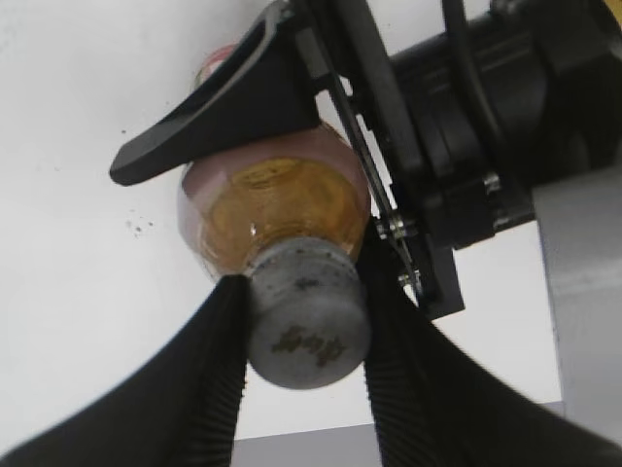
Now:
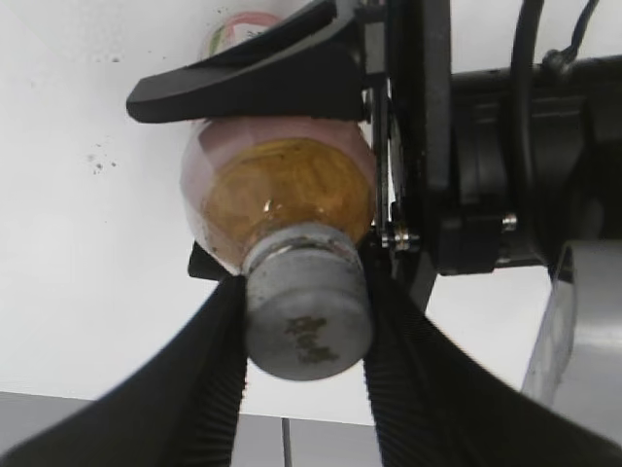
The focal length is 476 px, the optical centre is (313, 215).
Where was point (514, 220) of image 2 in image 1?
[496, 178]
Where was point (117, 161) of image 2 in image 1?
[152, 221]
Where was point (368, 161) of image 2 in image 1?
[346, 161]
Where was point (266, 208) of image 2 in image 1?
[253, 232]
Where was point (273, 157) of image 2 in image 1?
[251, 185]
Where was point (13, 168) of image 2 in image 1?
[65, 252]
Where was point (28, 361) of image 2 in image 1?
hidden
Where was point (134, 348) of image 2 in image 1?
hidden
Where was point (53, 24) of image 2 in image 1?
[60, 116]
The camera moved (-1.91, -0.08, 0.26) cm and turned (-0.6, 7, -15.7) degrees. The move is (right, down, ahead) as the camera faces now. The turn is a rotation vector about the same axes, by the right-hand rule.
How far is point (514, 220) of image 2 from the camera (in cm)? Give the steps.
Same point in image 1: (496, 178)
Lens distortion: small
Without the rotation = (496, 178) rotated by (0.6, -7, 15.7) degrees = (436, 216)
Parallax in x = 436 − 514 = -78 px
Pixels from centre = 436 − 313 = 123 px
Depth = (focal length × move right − pixels from centre × move ahead) / parallax = (476 × (-1.91) − 123 × 0.26) / (-78) = (-909.16 − 31.98) / (-78) = -941.14 / (-78) = 12.1 cm
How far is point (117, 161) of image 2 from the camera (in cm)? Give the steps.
Same point in image 1: (152, 221)
Lens distortion: small
Without the rotation = (152, 221) rotated by (0.6, -7, 15.7) degrees = (90, 162)
Parallax in x = 90 − 117 = -27 px
Pixels from centre = 90 − 313 = -223 px
Depth = (focal length × move right − pixels from centre × move ahead) / parallax = (476 × (-1.91) − (-223) × 0.26) / (-27) = (-909.16 − (-57.98)) / (-27) = -851.18 / (-27) = 31.5 cm
